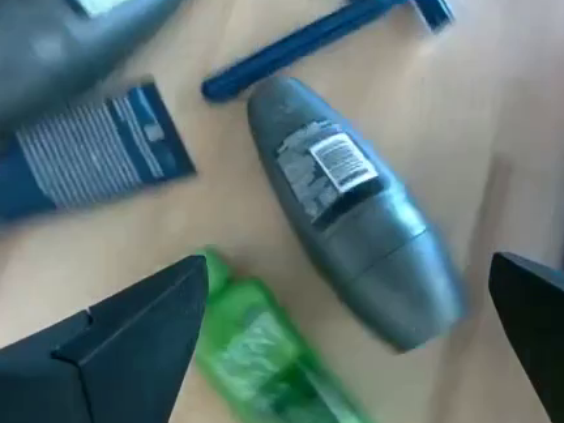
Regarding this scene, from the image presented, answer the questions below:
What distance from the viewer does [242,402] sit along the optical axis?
5.80 inches

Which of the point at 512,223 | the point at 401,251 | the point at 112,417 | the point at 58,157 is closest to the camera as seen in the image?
the point at 112,417

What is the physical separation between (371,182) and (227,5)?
0.107m

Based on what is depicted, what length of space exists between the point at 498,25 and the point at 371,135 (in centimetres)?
8.5

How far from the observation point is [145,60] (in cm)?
18.7

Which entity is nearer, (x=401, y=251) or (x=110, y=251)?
(x=401, y=251)

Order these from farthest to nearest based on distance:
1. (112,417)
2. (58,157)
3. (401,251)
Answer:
(58,157)
(401,251)
(112,417)

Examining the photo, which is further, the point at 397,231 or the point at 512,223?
the point at 512,223

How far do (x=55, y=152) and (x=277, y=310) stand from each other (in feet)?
0.329

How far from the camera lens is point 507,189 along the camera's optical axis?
186 mm

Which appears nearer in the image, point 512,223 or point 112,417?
point 112,417

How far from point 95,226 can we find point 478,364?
0.171 m

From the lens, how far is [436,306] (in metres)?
0.138

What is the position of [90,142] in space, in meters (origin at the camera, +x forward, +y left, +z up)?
(0.167, 0.072, 0.026)

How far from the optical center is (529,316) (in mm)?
87

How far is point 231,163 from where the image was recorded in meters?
0.183

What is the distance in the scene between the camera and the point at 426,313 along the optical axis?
13.7cm

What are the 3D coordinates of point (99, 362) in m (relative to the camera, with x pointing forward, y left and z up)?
(0.065, 0.027, -0.022)

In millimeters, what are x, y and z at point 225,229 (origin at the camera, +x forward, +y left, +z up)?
(180, 23, -7)

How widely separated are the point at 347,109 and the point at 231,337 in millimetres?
107

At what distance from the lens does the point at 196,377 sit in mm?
174

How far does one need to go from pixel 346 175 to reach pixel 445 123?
0.071m

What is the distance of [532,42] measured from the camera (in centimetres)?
19.4
